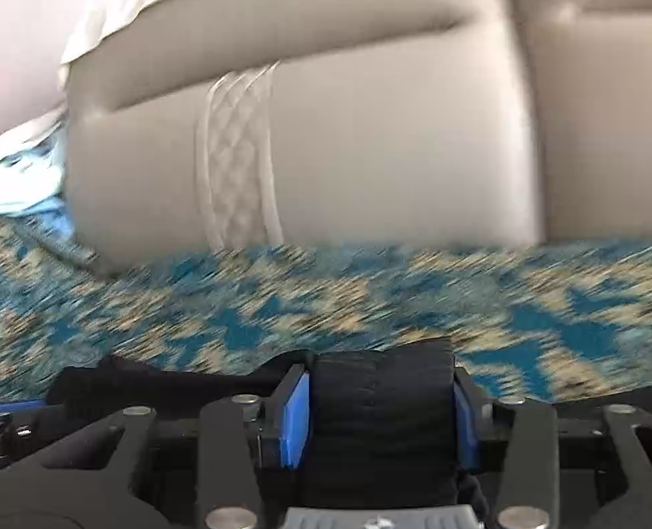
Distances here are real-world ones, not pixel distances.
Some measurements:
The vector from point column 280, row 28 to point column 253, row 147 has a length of 6.3 inches.
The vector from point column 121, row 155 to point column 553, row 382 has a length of 24.0 inches.
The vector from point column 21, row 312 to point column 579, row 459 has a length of 26.3 inches.
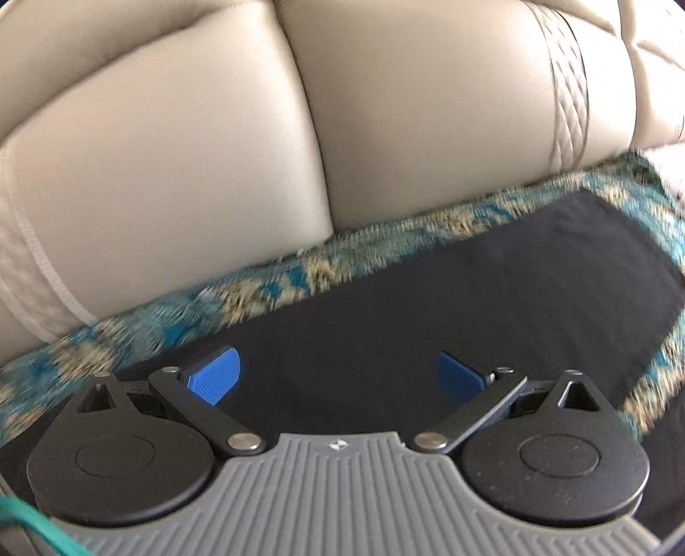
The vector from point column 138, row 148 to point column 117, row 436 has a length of 10.1 inches.
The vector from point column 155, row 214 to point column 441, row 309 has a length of 10.1 inches.
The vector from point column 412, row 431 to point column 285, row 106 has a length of 10.9 inches.
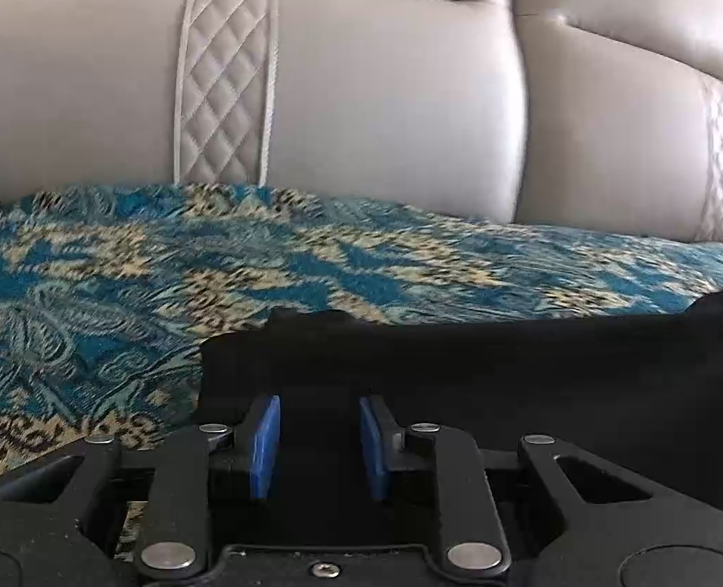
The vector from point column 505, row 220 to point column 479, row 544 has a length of 21.2 inches.
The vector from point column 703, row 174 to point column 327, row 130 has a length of 20.0 inches.
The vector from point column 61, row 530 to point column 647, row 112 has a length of 27.2 inches.
